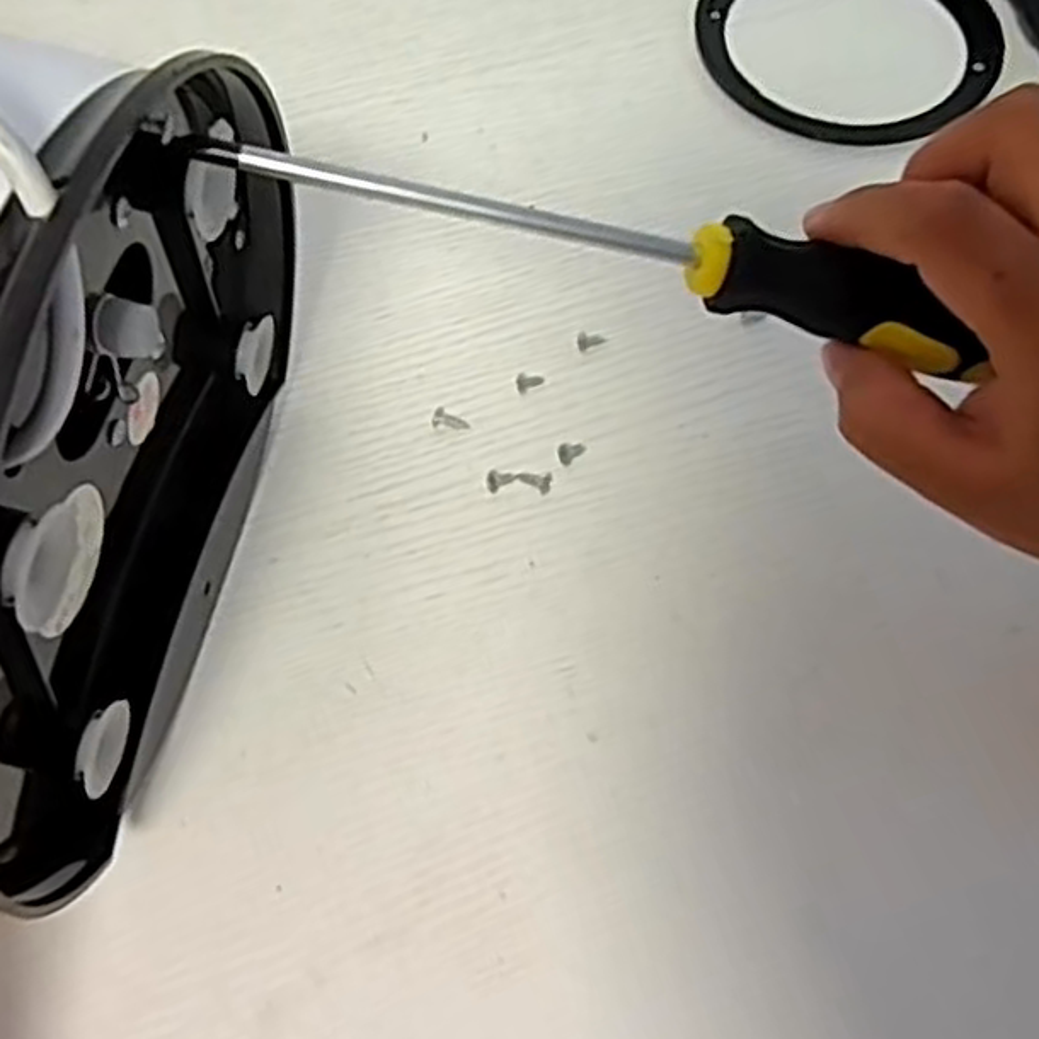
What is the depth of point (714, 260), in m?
0.247
